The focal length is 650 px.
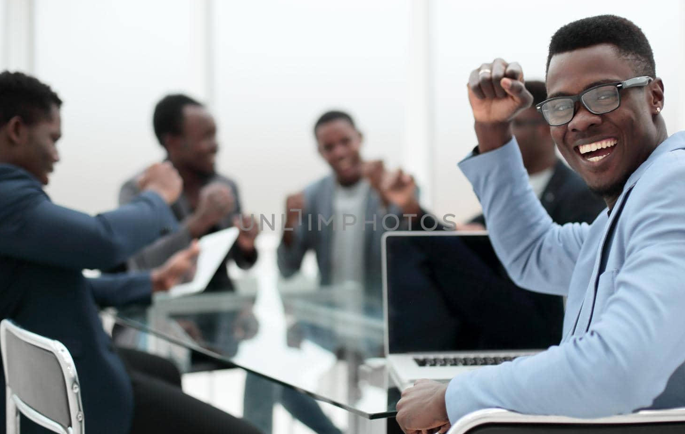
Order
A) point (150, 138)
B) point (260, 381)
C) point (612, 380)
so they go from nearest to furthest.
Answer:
1. point (612, 380)
2. point (260, 381)
3. point (150, 138)

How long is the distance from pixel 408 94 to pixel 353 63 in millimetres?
432

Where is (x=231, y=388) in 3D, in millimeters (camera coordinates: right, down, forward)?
(-589, 905, 3440)

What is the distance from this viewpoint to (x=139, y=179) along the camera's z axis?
1.77m

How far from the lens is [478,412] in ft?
2.53

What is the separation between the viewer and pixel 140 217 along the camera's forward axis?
5.09ft

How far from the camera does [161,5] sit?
14.2 ft

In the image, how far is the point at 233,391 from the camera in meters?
3.38

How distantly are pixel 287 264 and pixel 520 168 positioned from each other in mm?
1558

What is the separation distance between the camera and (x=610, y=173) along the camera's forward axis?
97 centimetres

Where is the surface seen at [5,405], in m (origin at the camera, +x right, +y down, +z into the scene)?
(-0.78, 0.44, 1.51)

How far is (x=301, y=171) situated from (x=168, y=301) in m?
2.14

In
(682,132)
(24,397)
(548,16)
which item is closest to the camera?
(682,132)

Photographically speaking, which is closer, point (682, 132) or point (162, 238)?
point (682, 132)

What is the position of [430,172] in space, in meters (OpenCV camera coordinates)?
(0.53, -0.27, 3.91)

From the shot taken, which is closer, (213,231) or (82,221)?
(82,221)

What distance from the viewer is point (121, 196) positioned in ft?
8.37

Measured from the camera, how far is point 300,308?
2335mm

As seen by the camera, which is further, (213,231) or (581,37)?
(213,231)

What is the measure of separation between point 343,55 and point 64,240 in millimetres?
2984

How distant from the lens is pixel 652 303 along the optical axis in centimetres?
71

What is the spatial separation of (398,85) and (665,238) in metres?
3.35

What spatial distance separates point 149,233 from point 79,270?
0.58ft
